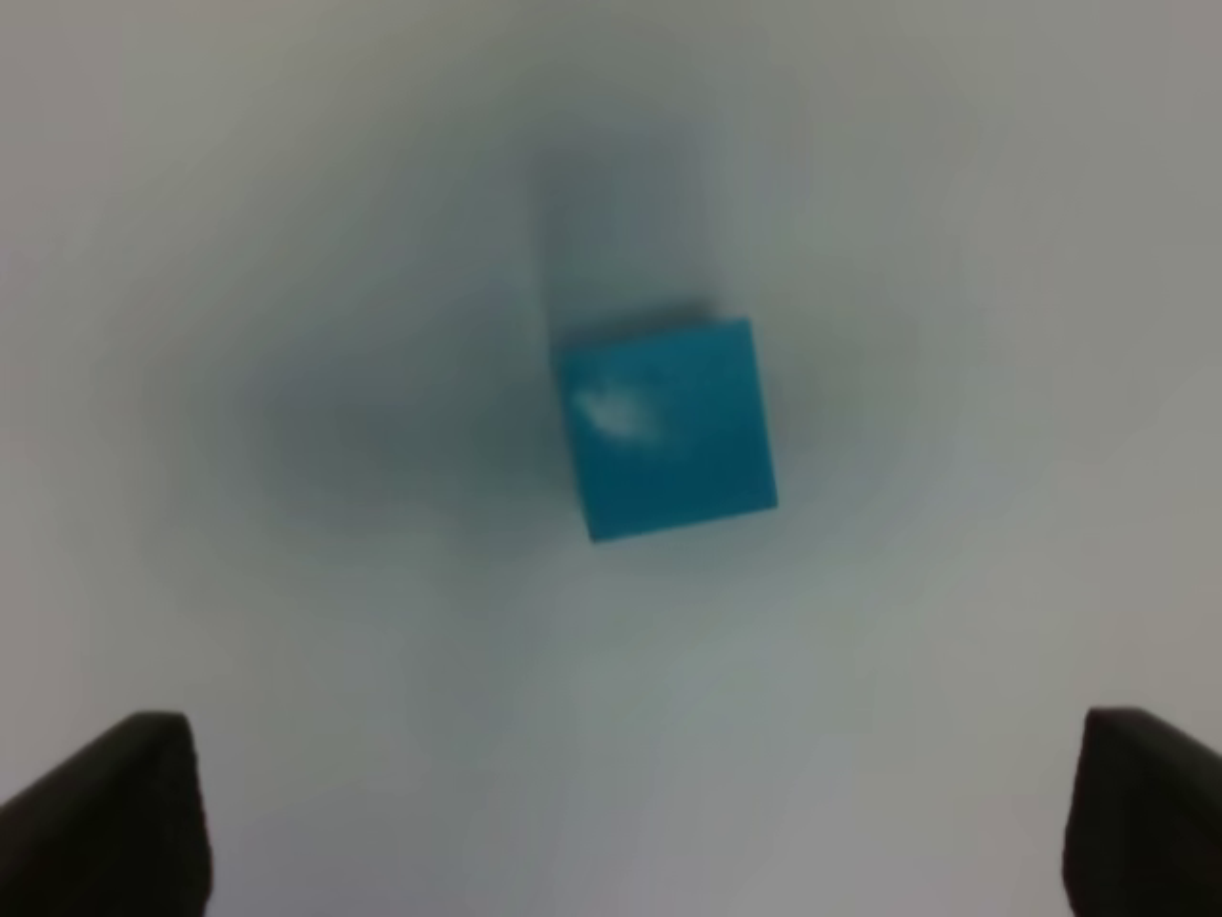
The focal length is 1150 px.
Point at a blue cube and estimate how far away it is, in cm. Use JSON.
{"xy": [669, 430], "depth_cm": 23.8}
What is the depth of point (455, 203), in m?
0.254
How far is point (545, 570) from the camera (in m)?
0.264
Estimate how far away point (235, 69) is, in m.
0.245
